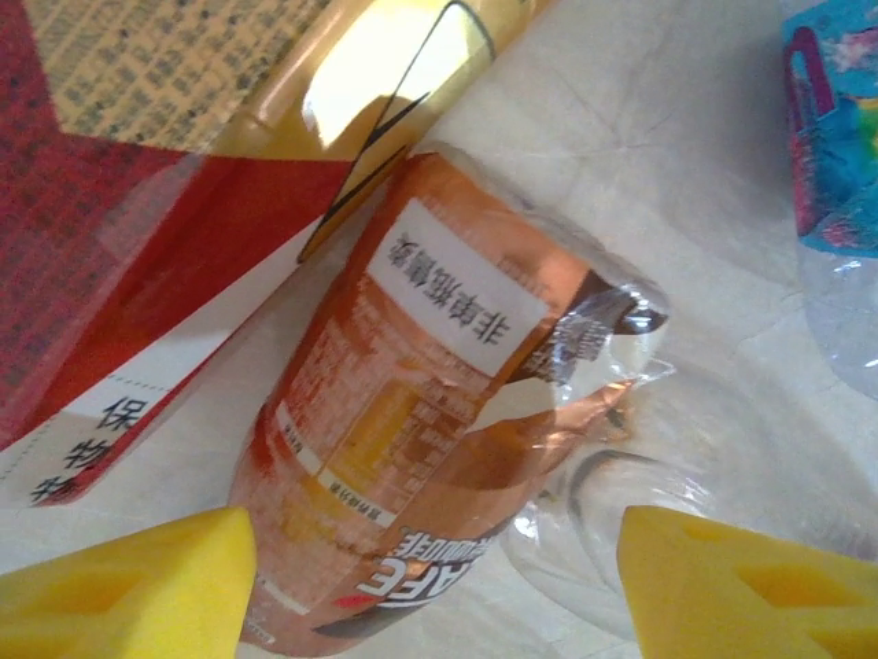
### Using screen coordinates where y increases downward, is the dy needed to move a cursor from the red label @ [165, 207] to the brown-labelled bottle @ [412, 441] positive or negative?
positive

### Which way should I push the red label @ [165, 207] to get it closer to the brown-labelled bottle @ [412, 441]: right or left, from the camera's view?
right

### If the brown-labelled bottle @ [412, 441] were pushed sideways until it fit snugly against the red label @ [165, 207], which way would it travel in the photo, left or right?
left

